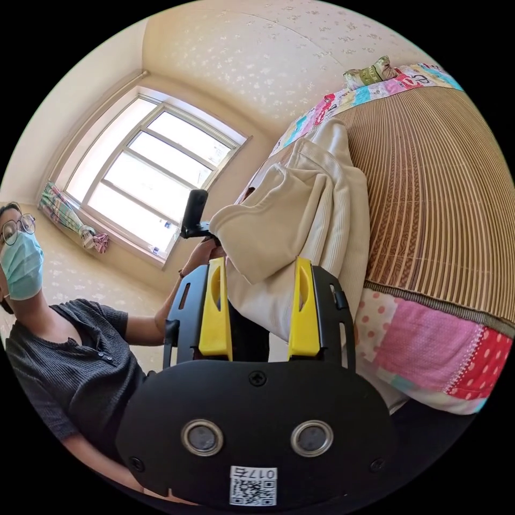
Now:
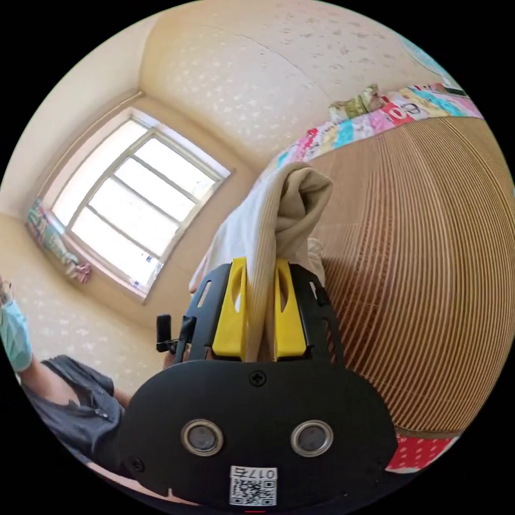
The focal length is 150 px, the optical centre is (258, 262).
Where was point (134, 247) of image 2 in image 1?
[152, 215]
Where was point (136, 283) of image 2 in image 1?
[155, 249]
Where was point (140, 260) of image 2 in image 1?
[158, 227]
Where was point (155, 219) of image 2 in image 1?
[173, 187]
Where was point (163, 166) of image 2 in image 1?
[178, 136]
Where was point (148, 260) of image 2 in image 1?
[166, 226]
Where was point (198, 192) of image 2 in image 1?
[214, 159]
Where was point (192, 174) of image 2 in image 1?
[208, 142]
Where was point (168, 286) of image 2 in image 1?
[187, 251]
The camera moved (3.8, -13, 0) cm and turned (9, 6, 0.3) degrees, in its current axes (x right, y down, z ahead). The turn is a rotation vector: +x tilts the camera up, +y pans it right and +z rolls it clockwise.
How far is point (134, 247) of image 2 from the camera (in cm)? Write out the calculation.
Match in image 1: (152, 215)
Lens distortion: too large to triangulate
Depth by eye ≈ 130.1 cm
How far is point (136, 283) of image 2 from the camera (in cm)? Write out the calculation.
Match in image 1: (155, 249)
Lens distortion: too large to triangulate
Depth by eye ≈ 126.5 cm
